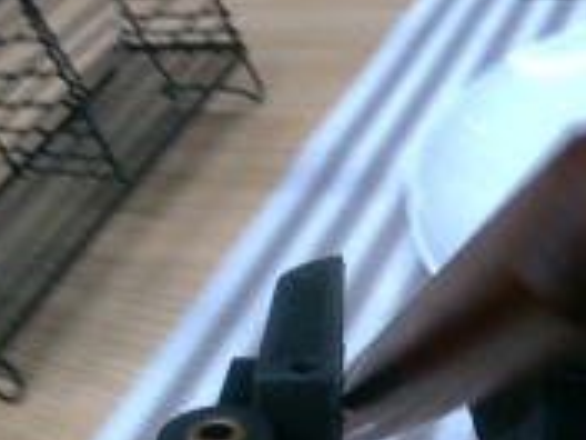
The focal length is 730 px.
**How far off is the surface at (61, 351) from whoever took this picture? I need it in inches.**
11.8 in.

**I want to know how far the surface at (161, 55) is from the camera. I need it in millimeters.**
479 mm.

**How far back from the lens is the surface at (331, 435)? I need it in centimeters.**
7.4 cm.

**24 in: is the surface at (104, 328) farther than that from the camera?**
Nope.

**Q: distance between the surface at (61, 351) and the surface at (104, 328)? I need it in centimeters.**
2.0 cm.

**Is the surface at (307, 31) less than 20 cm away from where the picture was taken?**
Nope.

